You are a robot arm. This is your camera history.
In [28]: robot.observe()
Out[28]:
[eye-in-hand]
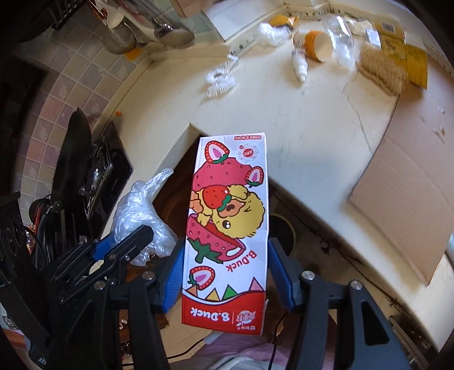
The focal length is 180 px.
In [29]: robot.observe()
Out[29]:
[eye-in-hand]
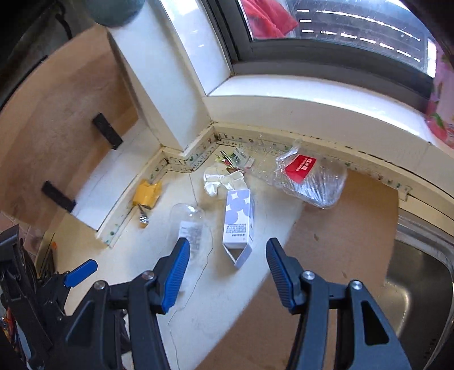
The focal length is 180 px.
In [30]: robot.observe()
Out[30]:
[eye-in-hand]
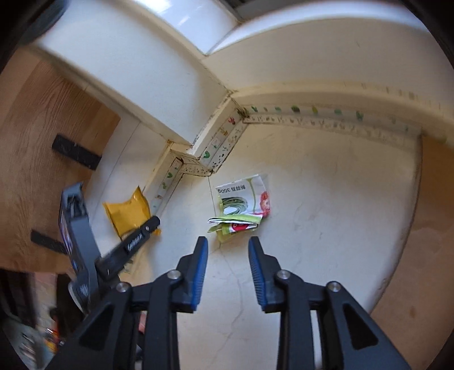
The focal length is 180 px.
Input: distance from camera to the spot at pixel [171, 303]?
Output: 0.06 m
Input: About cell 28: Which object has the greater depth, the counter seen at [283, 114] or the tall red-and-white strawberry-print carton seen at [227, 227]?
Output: The counter
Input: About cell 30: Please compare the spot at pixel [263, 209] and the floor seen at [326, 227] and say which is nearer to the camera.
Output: The floor seen at [326, 227]
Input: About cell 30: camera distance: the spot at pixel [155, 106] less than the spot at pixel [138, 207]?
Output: Yes
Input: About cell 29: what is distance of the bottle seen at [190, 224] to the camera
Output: 0.29 m
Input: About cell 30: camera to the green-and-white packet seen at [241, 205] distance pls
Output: 0.18 m
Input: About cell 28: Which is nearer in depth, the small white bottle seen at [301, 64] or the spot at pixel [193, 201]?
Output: The spot at pixel [193, 201]
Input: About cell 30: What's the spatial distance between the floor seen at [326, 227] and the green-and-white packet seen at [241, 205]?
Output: 0.09 m
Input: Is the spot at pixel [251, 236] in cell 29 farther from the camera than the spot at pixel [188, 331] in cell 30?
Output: Yes
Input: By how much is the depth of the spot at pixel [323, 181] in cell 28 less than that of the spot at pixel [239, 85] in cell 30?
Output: 0.04 m
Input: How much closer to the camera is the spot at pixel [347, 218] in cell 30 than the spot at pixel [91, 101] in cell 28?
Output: 0.37 m
